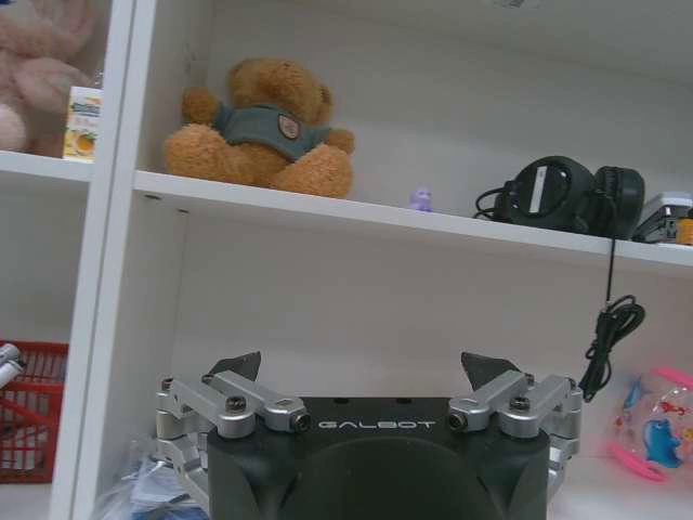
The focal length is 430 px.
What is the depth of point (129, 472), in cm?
43.4
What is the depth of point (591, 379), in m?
0.465
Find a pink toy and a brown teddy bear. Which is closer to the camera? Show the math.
Pink toy: pixel (653, 425), depth ≈ 65.1 cm
Brown teddy bear: pixel (265, 141), depth ≈ 51.2 cm
Comparison: 51.2 < 65.1
Closer to the camera: brown teddy bear
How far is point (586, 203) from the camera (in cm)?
48.1
